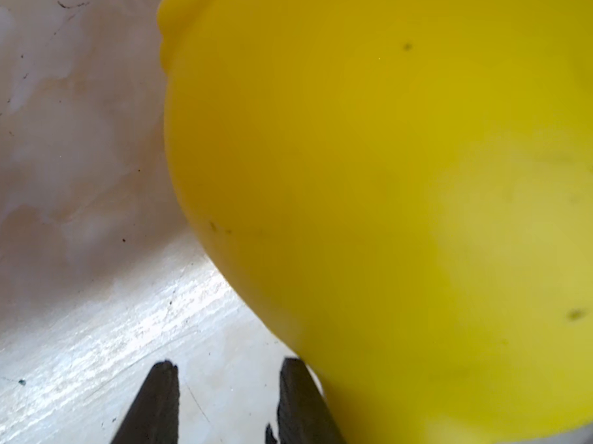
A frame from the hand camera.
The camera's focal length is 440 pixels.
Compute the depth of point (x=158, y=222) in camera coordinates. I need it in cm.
Approximately 13.7 centimetres.
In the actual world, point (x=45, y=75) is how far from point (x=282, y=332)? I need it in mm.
Approximately 92 millimetres.
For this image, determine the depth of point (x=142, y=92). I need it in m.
Approximately 0.124 metres.
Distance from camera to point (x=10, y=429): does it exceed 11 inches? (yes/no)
No.
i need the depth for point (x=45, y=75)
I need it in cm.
Approximately 11.0 centimetres.
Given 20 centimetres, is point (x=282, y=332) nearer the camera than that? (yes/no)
Yes.
